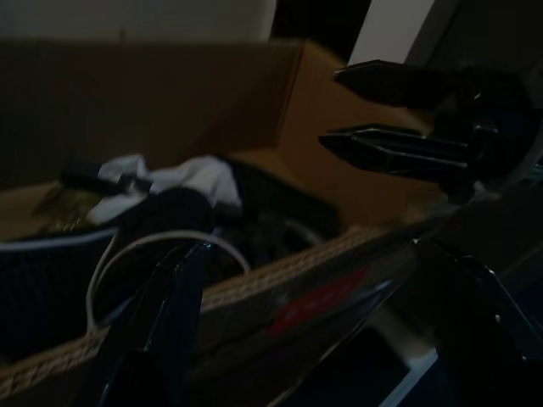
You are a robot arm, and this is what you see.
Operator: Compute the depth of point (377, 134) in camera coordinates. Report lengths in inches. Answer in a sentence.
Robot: The estimated depth of point (377, 134) from the camera is 7.1 inches.
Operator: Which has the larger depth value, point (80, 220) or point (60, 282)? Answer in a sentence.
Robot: Ranking point (80, 220) and point (60, 282) by depth, the farther comes out as point (80, 220).
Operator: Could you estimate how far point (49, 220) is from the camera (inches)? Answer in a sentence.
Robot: Relative to the camera, point (49, 220) sits at a depth of 14.1 inches.
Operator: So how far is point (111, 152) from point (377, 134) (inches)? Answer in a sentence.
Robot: Taking depth into account, point (111, 152) and point (377, 134) are 13.4 inches apart.
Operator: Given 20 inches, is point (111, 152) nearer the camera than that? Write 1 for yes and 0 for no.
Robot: 1
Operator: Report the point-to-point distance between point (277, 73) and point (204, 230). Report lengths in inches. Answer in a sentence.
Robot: The distance separating point (277, 73) and point (204, 230) is roughly 9.8 inches.
